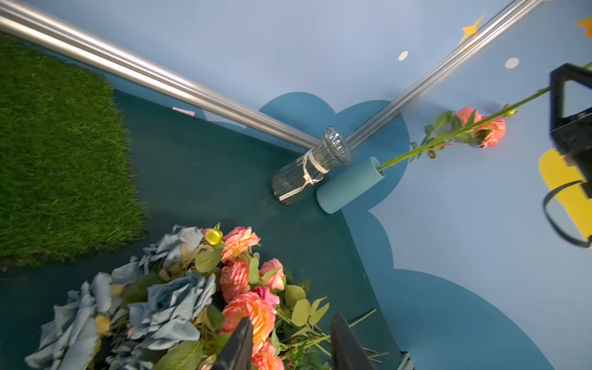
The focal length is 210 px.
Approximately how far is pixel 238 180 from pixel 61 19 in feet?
1.131

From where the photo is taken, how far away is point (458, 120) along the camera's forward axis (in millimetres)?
549

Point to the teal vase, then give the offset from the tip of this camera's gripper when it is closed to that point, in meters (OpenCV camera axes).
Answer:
(349, 186), offset (0.174, -0.088, 0.534)

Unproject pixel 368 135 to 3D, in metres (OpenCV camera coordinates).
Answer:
(0.284, -0.223, 0.774)

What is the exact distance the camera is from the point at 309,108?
619 millimetres

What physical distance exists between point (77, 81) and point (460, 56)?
35.39 inches

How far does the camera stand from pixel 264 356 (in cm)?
6.6

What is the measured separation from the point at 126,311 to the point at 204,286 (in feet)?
0.275

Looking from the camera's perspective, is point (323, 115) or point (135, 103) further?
point (323, 115)

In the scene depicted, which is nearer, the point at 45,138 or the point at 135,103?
the point at 45,138

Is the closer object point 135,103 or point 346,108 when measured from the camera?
point 135,103

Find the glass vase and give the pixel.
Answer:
(309, 166)

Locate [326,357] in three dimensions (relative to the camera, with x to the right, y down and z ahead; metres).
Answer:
(0.076, 0.322, 0.452)

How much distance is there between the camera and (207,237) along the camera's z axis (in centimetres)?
33.5

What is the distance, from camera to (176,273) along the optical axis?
0.281m

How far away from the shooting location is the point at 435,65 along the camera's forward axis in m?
0.641

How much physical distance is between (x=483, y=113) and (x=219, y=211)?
2.445 feet

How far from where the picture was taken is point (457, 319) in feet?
1.967

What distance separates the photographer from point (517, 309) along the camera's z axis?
52.1 centimetres
